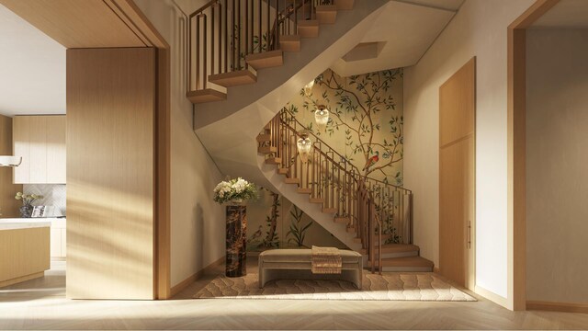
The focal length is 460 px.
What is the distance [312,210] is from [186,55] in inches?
134

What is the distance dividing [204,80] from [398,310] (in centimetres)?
370

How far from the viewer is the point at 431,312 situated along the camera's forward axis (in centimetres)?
462

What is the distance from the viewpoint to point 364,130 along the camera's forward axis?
962 cm

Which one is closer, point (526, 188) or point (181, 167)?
point (526, 188)

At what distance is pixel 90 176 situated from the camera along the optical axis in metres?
5.29

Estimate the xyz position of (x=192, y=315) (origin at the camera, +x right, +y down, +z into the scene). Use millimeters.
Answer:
(-970, 1436, 4441)

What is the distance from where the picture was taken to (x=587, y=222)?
468 cm

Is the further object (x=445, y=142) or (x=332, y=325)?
(x=445, y=142)

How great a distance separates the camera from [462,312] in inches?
182

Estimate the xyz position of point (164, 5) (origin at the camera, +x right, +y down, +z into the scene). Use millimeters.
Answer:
(-1446, -1796, 5207)

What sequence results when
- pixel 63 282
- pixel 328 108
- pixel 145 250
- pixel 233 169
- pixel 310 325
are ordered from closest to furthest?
pixel 310 325 → pixel 145 250 → pixel 63 282 → pixel 233 169 → pixel 328 108

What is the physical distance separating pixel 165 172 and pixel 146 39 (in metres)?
1.45

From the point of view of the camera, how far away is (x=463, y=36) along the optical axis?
20.0ft

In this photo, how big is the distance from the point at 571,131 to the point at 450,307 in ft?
7.17

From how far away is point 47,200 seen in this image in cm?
966

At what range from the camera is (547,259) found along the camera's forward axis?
4.65 metres

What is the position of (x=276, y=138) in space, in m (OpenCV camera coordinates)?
(-0.31, -0.47, 8.07)

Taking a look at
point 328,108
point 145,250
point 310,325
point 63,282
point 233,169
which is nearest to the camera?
point 310,325

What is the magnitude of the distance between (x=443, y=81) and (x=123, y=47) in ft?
14.8

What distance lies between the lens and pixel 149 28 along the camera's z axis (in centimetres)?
468

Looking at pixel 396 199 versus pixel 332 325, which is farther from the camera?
pixel 396 199

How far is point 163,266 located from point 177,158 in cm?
132
